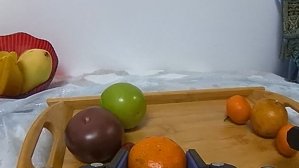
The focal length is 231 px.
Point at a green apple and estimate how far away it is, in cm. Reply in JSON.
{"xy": [124, 104], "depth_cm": 27.0}
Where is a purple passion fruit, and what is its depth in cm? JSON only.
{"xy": [94, 134], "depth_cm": 21.9}
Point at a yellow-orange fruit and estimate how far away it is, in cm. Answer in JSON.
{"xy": [267, 116], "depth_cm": 26.5}
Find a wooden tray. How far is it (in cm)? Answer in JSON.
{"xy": [185, 120], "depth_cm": 32.2}
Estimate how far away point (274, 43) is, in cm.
72.7
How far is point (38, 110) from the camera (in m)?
0.33
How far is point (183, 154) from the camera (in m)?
0.15
